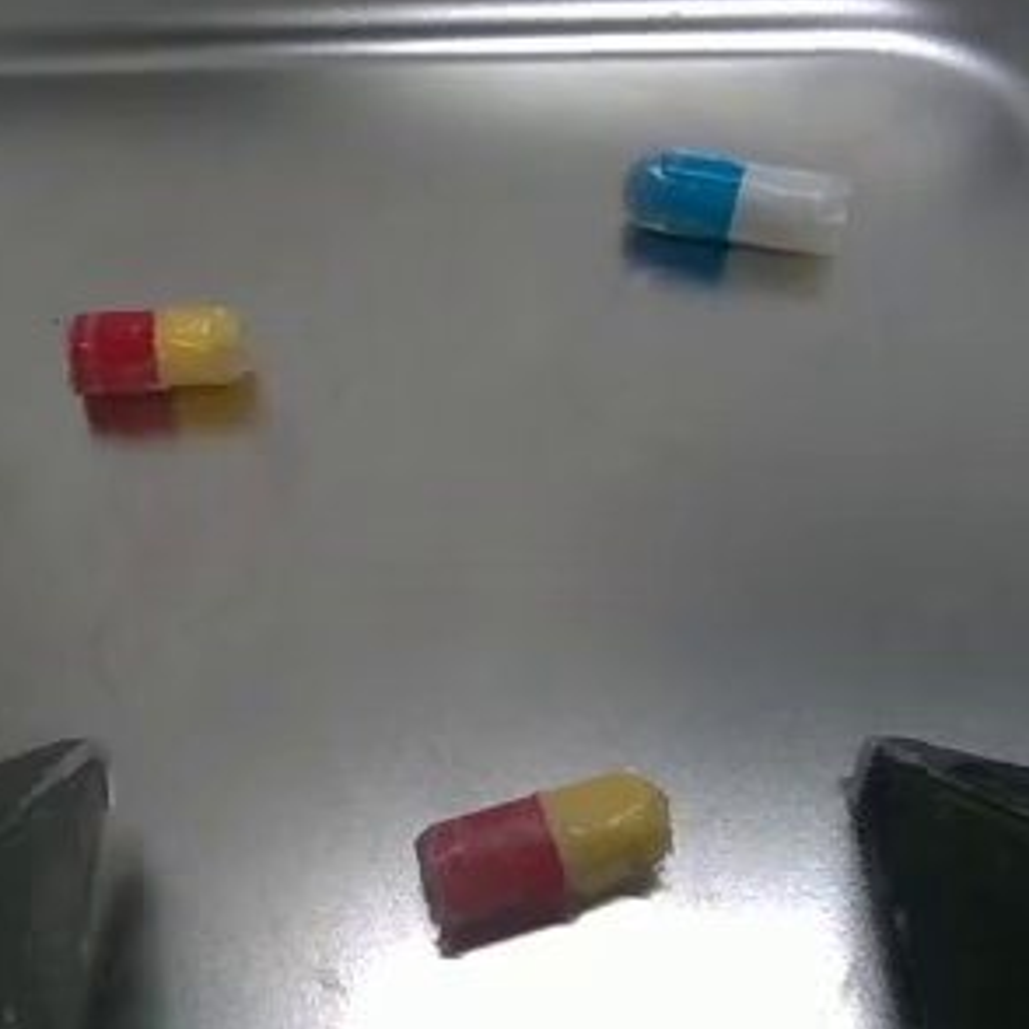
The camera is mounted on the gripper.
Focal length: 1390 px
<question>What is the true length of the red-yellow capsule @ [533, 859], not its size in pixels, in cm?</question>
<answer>That's around 1.9 cm.</answer>
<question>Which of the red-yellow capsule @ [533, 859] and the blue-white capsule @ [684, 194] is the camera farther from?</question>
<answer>The blue-white capsule, I'd say.</answer>
